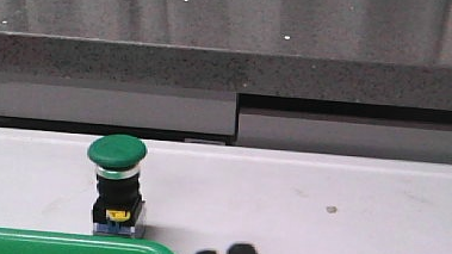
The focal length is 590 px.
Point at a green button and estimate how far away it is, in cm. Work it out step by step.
Location: (116, 152)
Edges: (88, 152), (146, 152)
Size in the image = 146 - 88 = 58 px
True size ≈ 3.7 cm
Depth = focal length * true size / size in the image = 590 * 3.7 / 58 = 37.6 cm
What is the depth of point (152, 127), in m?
0.57
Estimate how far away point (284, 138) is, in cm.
55.7
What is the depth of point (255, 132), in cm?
55.7
